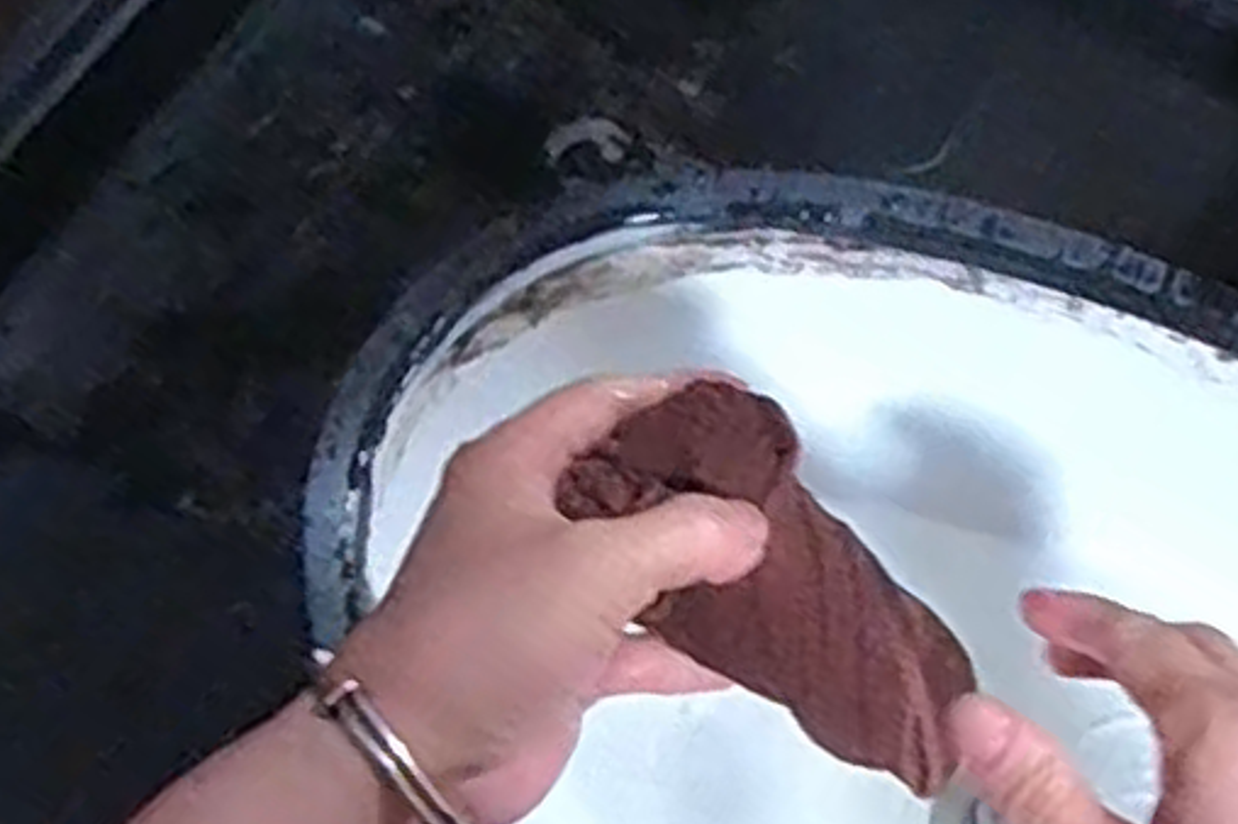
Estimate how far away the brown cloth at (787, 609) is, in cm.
35.6
